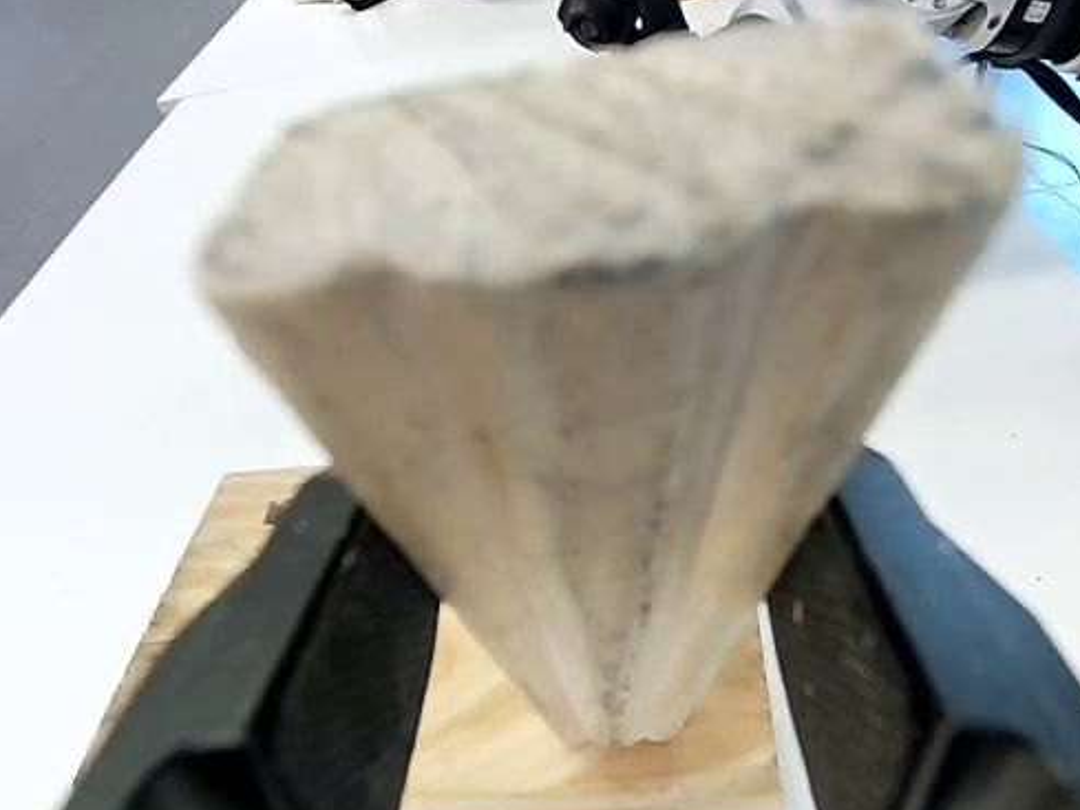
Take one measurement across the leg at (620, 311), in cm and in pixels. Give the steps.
Real span ≈ 6.0 cm
Edge pixels: (377, 517), (935, 46)
Apparent span = sqrt((935 - 377)^2 + (517 - 46)^2) = 730 px
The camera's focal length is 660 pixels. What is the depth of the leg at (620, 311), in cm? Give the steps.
Depth = focal length * real span / apparent span = 660 * 6.0 / 730 = 5.4 cm
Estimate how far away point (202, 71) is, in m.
0.732
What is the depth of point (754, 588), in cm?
7.7
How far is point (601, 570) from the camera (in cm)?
6.7
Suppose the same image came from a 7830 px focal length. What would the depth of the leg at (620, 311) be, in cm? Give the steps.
Depth = focal length * real span / apparent span = 7830 * 6.0 / 730 = 64.4 cm
